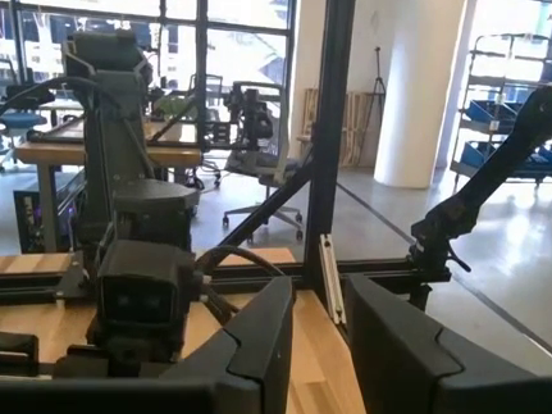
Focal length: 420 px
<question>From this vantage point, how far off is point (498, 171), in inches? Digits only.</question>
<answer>26.6</answer>
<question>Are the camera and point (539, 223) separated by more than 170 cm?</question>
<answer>yes</answer>
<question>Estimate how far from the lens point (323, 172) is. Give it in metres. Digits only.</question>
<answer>0.682</answer>
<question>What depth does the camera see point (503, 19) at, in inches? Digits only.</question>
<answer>187.9</answer>
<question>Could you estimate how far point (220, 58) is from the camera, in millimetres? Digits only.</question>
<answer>4341</answer>
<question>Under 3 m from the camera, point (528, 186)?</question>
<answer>no</answer>
